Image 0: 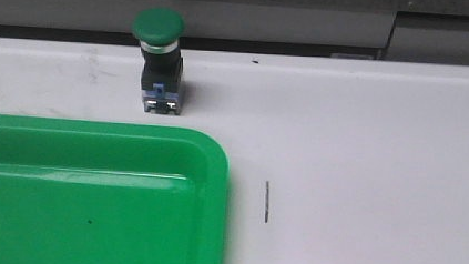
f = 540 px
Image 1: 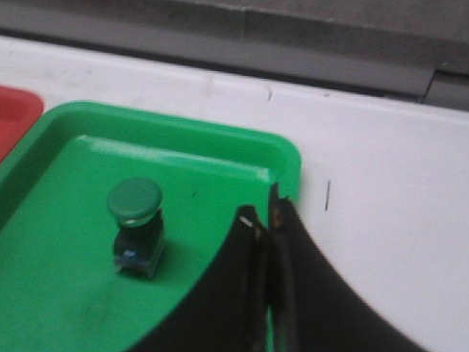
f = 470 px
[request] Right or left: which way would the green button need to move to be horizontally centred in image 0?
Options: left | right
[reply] right
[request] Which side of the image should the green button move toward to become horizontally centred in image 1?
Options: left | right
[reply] right
